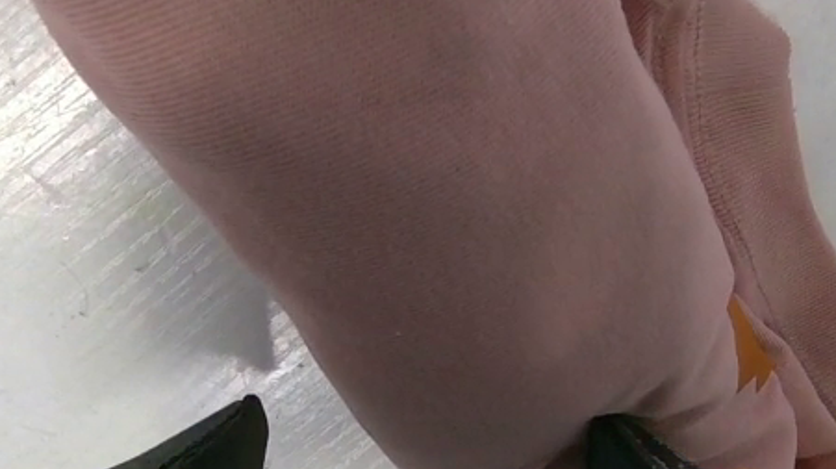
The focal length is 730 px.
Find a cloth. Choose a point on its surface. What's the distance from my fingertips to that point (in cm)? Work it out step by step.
Where the fingertips would meet: pixel (424, 421), depth: about 14.9 cm
Cloth: pixel (482, 117), depth: about 10.8 cm
Forward = object depth - fingertip depth = 10.8 - 14.9 = -4.1 cm
Right of the fingertips: about 1.0 cm
Down from the fingertips: about -5.0 cm
Straight-line distance = sqrt(forward^2 + right^2 + down^2) = sqrt((-4.1)^2 + 1.0^2 + (-5.0)^2) = 6.5 cm
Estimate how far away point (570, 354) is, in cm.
12.7
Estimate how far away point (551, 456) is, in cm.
13.8
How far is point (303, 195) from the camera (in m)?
0.108
